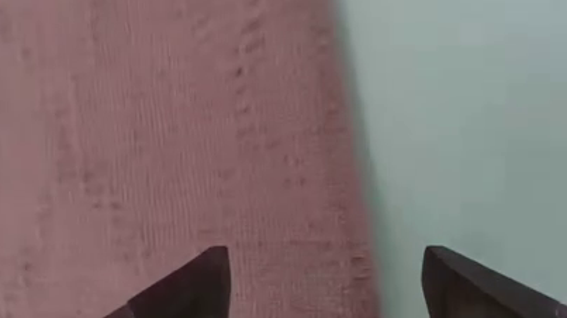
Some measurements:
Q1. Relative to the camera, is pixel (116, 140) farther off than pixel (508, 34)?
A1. yep

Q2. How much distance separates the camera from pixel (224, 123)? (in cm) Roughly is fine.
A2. 16 cm

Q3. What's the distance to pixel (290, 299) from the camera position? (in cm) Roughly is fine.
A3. 15 cm

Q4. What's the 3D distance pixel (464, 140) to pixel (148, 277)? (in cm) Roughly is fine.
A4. 12 cm

